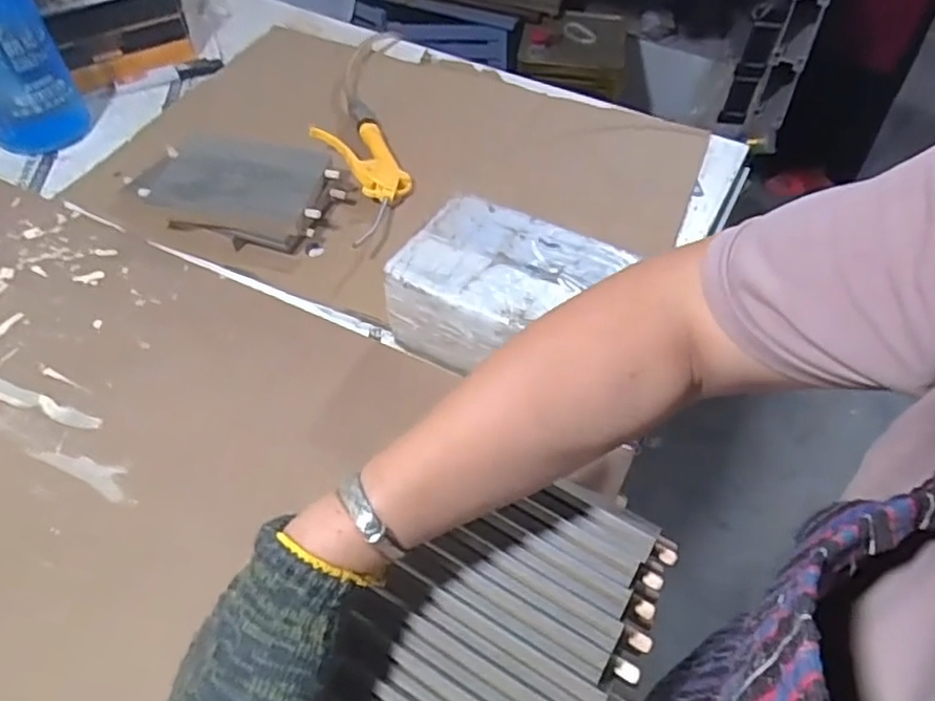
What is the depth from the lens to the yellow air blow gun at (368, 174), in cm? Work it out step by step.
Edges: (312, 126), (359, 247)
True size parallel to the image plane ~ 14.3 cm
Apparent size = sqrt((359 - 312)**2 + (247 - 126)**2) = 130 px
Focal length ~ 690 px
Distance from the camera = focal length * true size / apparent size = 690 * 14.3 / 130 = 75.9 cm
